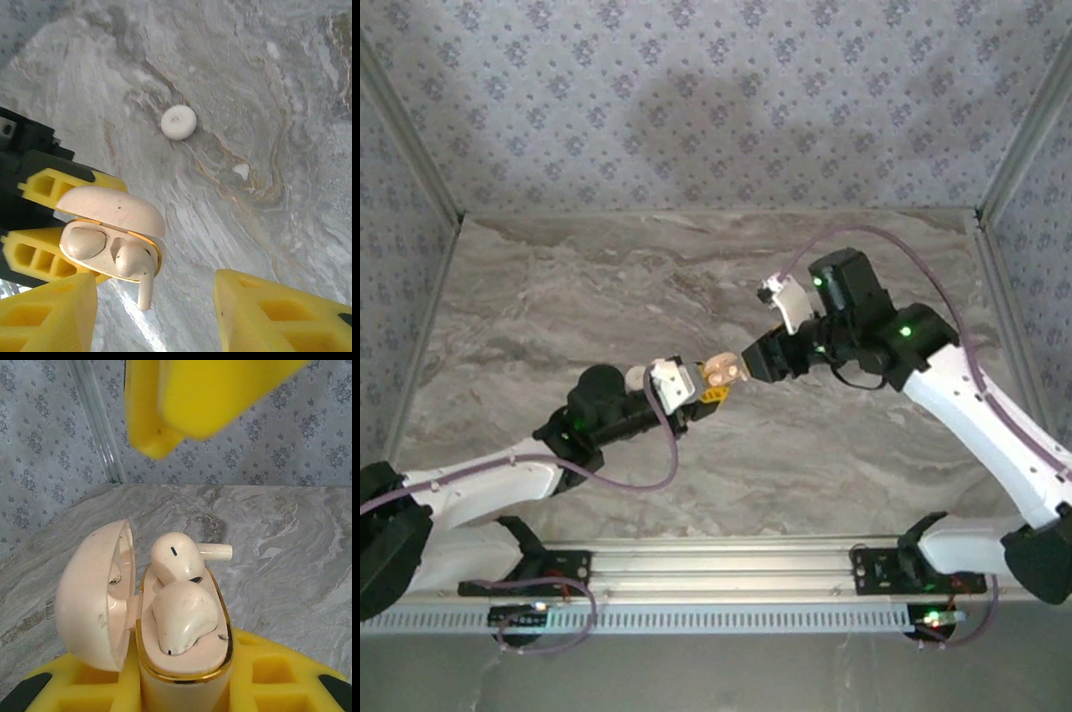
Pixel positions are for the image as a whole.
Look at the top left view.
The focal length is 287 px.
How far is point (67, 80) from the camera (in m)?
0.52
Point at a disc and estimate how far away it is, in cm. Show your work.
Position in the image: (178, 121)
Opposite edges: (160, 122), (197, 122)
Span in the image = 197 - 160 = 37 px
Real span ≈ 4.9 cm
Distance from the camera = focal length × real span / span in the image = 287 × 4.9 / 37 = 38.0 cm
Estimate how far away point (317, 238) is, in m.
0.30
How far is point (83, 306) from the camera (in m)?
0.08
